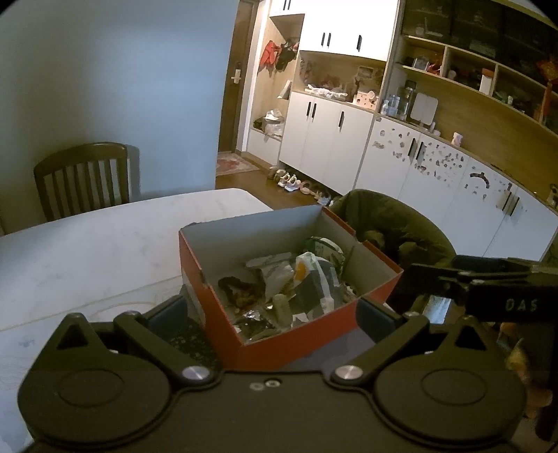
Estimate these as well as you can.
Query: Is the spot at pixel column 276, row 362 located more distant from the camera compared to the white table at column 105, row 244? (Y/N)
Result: N
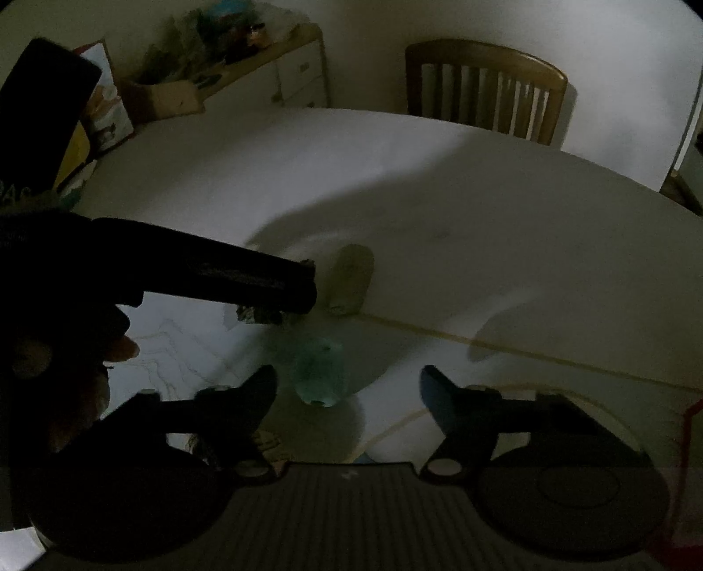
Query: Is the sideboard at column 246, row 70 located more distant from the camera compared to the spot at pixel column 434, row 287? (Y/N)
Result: Y
